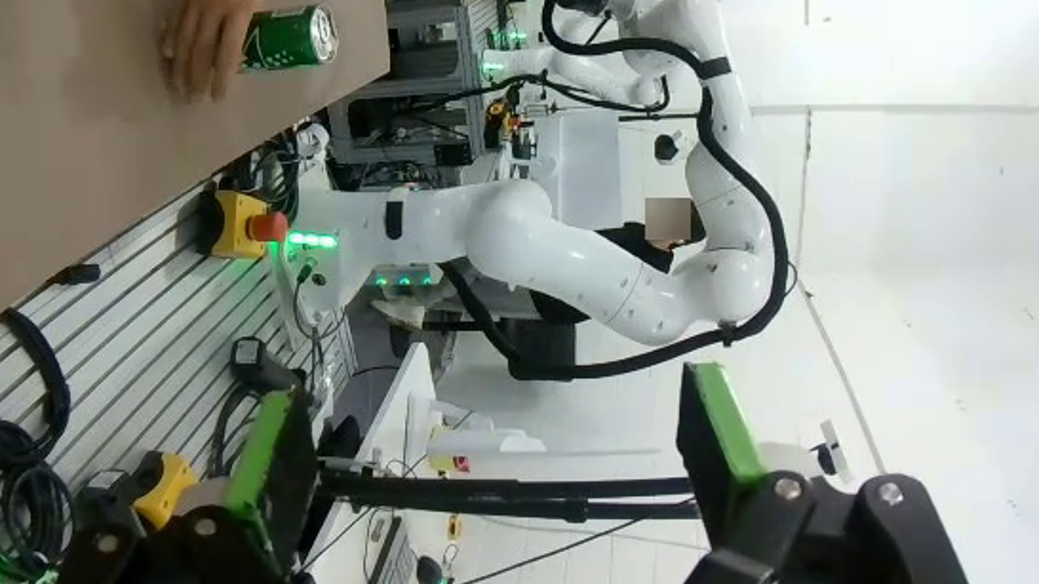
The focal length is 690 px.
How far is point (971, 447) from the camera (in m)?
2.567
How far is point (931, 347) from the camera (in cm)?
336.3
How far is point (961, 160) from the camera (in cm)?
381.6
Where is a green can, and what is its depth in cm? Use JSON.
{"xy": [288, 38], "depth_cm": 54.4}
